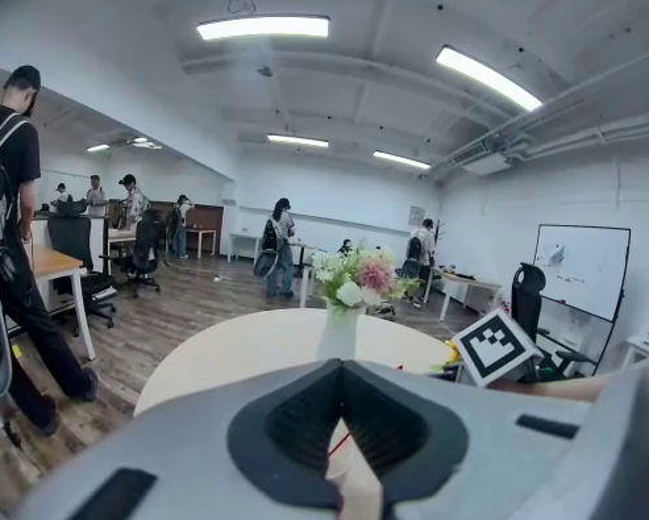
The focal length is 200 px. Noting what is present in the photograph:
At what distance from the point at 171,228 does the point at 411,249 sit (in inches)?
194.53

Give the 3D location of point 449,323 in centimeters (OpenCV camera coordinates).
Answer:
(186.4, 96.0, 255.9)

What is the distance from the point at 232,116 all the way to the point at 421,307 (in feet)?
17.029

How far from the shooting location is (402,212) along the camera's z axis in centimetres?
465.3

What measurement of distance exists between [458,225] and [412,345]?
4285 millimetres

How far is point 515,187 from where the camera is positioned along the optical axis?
2.331m

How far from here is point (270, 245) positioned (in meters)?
2.859

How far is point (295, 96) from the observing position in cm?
281.4

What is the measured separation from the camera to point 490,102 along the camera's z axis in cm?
171.9

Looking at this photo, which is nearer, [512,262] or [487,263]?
[512,262]

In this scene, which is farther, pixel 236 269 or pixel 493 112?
pixel 236 269

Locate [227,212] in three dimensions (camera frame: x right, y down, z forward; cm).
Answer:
(-241.7, -116.7, 463.0)

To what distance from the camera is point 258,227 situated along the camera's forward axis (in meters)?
4.760

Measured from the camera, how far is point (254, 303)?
8.494 feet

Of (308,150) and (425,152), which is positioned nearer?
(425,152)

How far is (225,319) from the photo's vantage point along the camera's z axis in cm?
204.8

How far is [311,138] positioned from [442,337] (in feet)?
12.475

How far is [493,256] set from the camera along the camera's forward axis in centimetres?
276.6

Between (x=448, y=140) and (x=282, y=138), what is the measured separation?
3166 millimetres

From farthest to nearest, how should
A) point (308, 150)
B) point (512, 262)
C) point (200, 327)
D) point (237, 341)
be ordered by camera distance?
point (308, 150) → point (512, 262) → point (200, 327) → point (237, 341)

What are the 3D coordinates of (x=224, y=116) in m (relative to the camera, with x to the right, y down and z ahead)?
(-2.097, -2.922, 3.353)

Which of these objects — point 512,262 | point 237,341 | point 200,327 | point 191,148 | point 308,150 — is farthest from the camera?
point 308,150

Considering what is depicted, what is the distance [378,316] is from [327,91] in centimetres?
347.3
